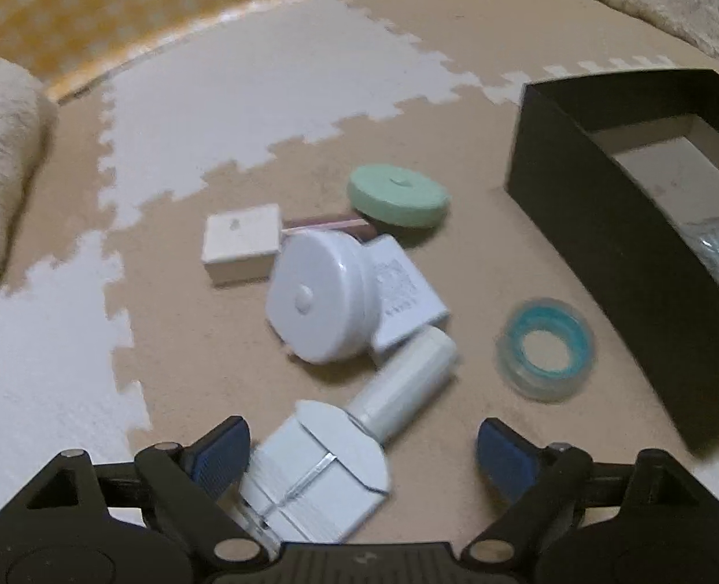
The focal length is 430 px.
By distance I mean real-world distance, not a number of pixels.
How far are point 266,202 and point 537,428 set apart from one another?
0.187 meters

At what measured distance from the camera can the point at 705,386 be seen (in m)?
0.128

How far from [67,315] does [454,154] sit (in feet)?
0.836

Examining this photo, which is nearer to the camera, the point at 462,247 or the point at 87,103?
the point at 462,247

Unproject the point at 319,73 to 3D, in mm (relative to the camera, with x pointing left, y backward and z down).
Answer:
(33, -326, -183)

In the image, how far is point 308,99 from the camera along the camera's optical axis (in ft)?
0.995

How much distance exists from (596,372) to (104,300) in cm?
25.8

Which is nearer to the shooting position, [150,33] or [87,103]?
[87,103]

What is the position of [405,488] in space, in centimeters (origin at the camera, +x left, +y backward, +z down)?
(-1.8, -15.4, 7.5)

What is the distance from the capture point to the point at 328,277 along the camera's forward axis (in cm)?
15.7

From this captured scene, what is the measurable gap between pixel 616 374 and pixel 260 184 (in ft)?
0.726

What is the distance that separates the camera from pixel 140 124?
31.8 centimetres

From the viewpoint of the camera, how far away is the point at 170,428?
174 millimetres

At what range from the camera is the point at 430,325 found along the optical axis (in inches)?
6.73

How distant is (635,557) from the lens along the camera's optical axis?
4.8 centimetres

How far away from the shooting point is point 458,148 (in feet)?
0.846

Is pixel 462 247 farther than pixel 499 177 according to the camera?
No
